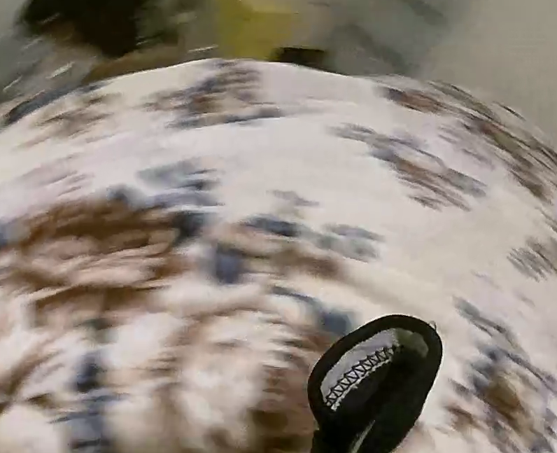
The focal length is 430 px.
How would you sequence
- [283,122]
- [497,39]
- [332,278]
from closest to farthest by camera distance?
1. [332,278]
2. [283,122]
3. [497,39]

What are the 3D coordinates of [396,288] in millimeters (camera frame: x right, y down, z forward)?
(138, 72, 487)

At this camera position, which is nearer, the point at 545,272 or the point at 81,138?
the point at 81,138

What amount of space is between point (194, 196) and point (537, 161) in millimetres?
1097

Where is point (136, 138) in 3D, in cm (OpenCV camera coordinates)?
(-18.0, -11.6, 51.7)

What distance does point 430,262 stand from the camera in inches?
21.76

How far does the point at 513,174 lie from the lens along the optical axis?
943 mm

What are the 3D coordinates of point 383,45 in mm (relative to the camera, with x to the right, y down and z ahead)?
(460, -888, 1894)

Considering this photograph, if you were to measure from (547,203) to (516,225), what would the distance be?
0.269 metres

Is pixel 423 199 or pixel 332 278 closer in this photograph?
pixel 332 278

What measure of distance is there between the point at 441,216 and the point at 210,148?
0.367 metres

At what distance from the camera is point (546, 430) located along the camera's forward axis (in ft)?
1.401

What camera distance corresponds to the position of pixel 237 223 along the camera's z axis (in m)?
0.463

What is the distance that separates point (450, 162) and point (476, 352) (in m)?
0.462

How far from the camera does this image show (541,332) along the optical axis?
551 mm

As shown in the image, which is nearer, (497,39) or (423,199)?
(423,199)

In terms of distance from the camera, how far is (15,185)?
1.313 ft

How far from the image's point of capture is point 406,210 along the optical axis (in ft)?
2.027

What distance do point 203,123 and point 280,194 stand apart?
0.166m

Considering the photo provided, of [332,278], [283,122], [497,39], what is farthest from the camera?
[497,39]

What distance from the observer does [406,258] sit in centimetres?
53.6

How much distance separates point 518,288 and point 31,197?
2.245 feet

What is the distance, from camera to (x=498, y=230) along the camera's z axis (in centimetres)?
70.5
